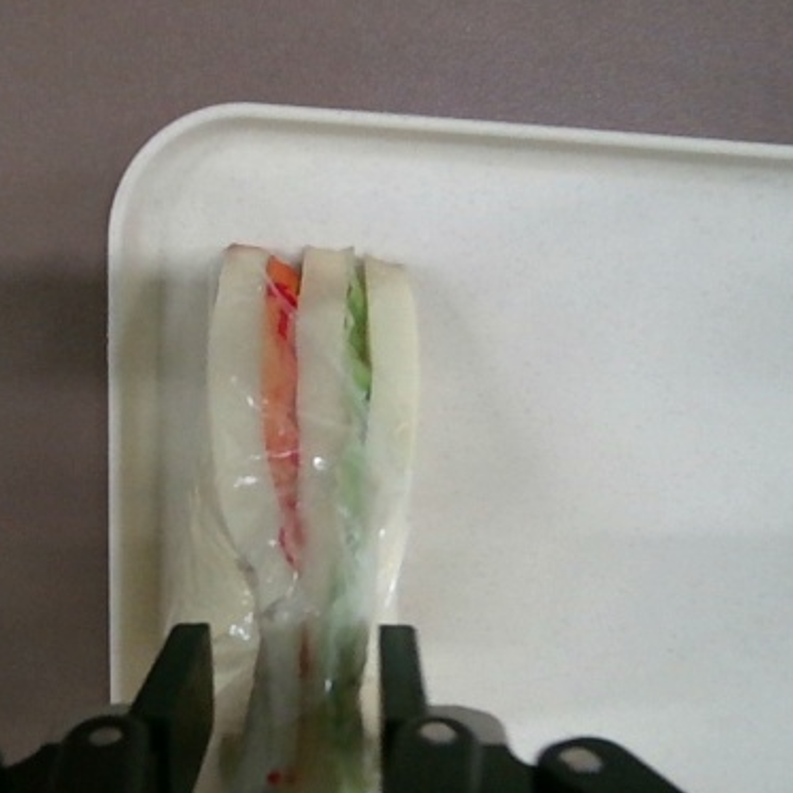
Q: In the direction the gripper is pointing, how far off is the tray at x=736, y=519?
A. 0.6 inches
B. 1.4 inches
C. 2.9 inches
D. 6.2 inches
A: C
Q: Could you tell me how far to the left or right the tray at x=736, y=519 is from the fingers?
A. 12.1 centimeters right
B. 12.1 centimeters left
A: A
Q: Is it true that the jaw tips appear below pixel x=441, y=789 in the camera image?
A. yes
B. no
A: B
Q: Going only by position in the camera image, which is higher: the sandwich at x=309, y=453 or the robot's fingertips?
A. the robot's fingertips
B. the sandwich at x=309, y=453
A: B
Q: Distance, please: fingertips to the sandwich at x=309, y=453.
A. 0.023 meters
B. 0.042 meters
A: B
